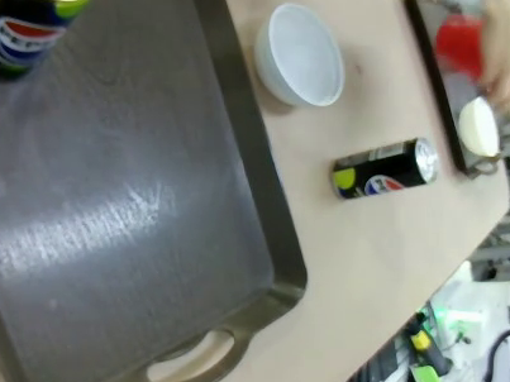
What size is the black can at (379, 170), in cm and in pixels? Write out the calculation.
Actual span ≈ 12.1 cm
Endpoints: (333, 182), (437, 157)
Apparent span = √((437 − 333)² + (182 − 157)²) = 107 px
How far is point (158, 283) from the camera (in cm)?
35.0
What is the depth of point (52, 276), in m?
0.290
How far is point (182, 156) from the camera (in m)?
0.381
